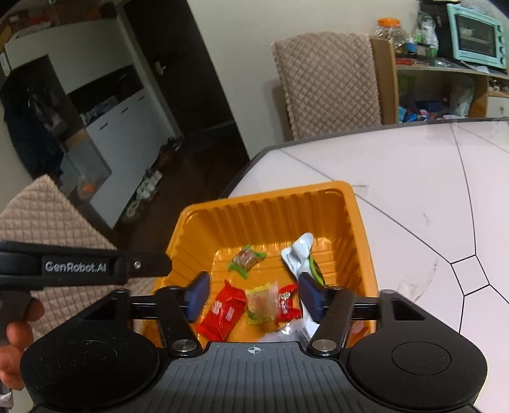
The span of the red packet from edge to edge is 32 millimetres.
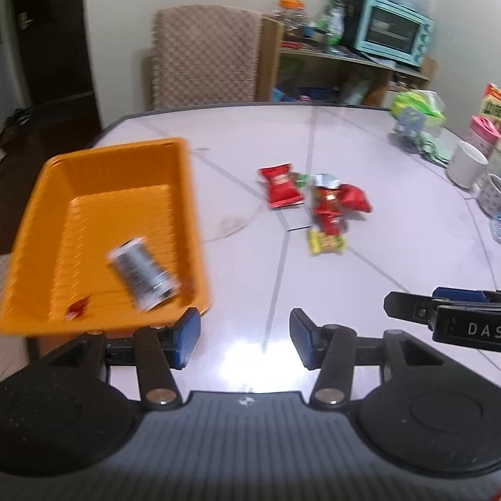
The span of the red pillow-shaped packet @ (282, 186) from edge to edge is 45 millimetres.
